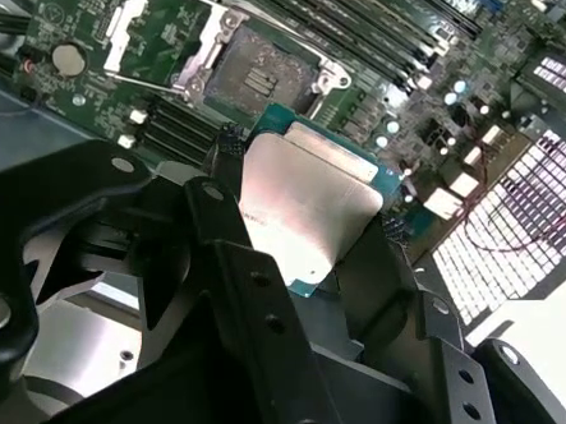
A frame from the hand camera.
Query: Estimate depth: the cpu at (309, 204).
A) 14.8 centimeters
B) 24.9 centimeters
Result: A)
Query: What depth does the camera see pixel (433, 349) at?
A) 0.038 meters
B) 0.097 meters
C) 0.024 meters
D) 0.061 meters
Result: B)
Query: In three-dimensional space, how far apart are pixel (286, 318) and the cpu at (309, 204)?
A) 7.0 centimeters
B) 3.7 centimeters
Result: A)
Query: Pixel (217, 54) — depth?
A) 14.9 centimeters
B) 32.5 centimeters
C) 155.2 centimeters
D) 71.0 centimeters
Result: B)
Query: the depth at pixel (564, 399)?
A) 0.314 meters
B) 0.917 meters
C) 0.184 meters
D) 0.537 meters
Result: D)
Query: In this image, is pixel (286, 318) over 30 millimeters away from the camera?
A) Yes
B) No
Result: A)
